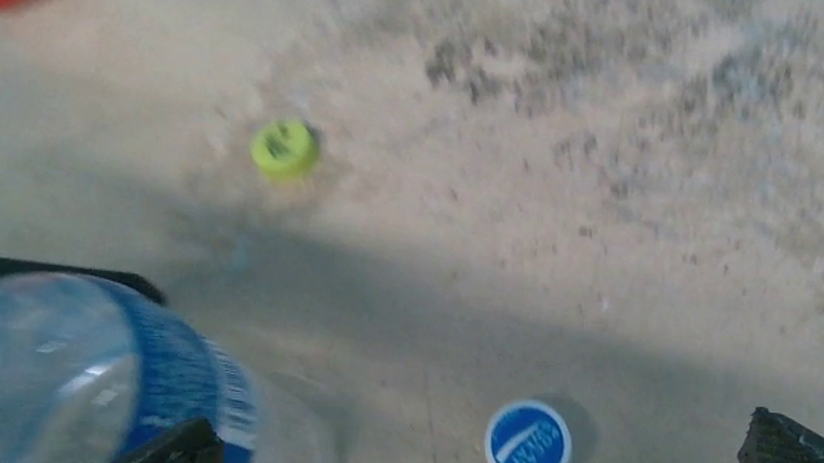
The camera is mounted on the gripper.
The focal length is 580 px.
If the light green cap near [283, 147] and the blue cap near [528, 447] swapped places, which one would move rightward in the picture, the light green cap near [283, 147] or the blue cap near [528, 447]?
The light green cap
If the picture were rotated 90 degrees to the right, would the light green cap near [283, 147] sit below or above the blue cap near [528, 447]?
Above
